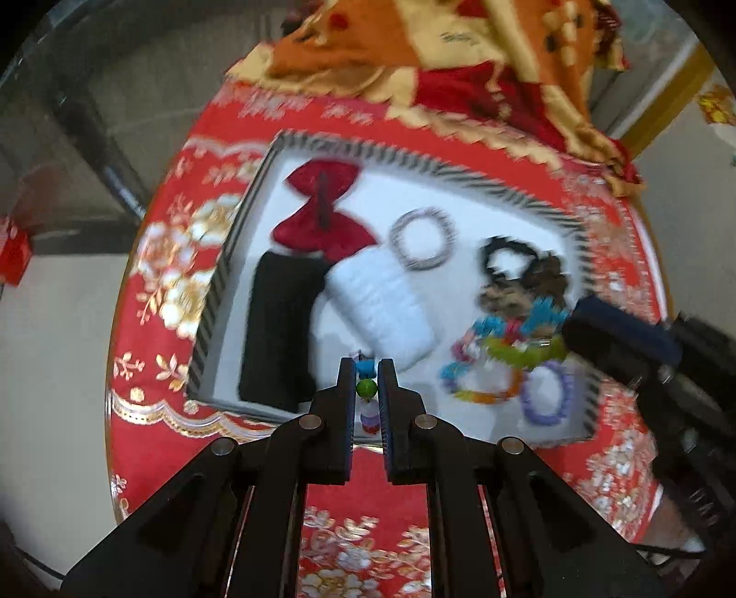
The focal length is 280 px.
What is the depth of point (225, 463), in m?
0.059
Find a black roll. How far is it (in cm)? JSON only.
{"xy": [280, 331], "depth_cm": 16.5}
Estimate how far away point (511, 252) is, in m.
0.249
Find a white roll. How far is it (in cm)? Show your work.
Location: (381, 303)
Endpoints: (347, 258), (418, 361)
Span in the image = √((418 − 347)² + (361 − 258)²) = 125 px
Real span ≈ 8.1 cm
Distance = focal length × real span ÷ span in the image = 280 × 8.1 ÷ 125 = 18.1 cm
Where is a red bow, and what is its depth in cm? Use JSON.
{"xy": [321, 213], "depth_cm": 21.0}
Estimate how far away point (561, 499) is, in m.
0.043
